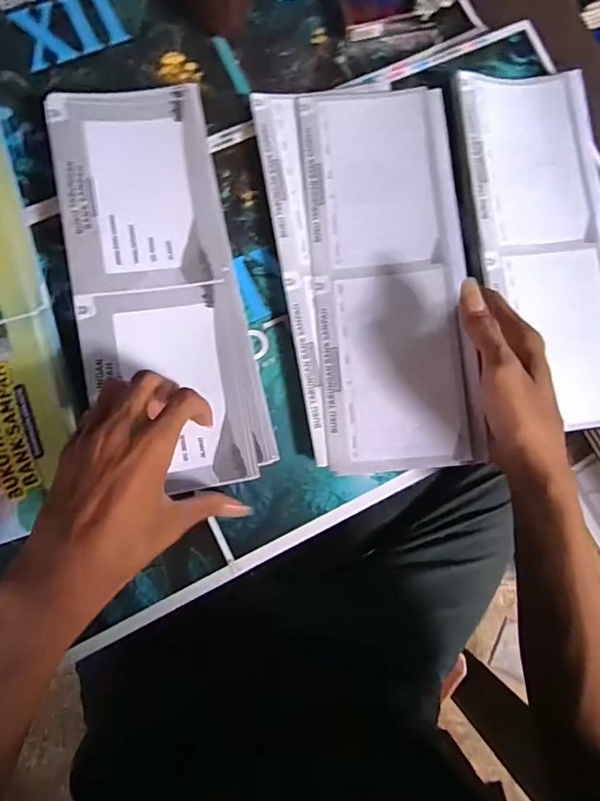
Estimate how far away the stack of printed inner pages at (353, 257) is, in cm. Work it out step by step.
Edges: (345, 92), (400, 470)
Real size ≈ 30.2 cm
Apparent size = √((400 − 345)² + (470 − 92)²) = 382 px
Focal length ≈ 480 px
Depth = focal length × real size / apparent size = 480 × 30.2 / 382 = 37.9 cm
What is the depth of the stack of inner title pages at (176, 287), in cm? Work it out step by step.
Edges: (110, 92), (197, 490)
Real size ≈ 31.3 cm
Apparent size = √((197 − 110)² + (490 − 92)²) = 407 px
Depth = focal length × real size / apparent size = 480 × 31.3 / 407 = 36.9 cm
